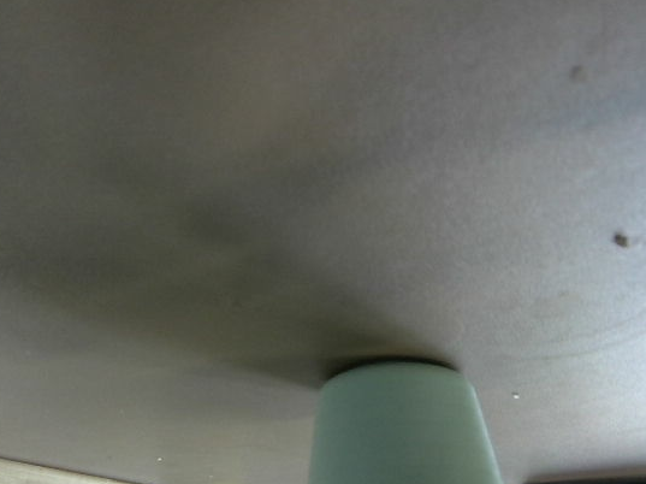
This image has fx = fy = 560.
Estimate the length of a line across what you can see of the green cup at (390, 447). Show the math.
Actual size ≈ 5.6 cm
Opposite edges: (312, 447), (492, 447)
Size in the image = 492 − 312 = 180 px
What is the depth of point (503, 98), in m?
0.088
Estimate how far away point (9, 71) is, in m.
0.083
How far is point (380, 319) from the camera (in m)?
0.161
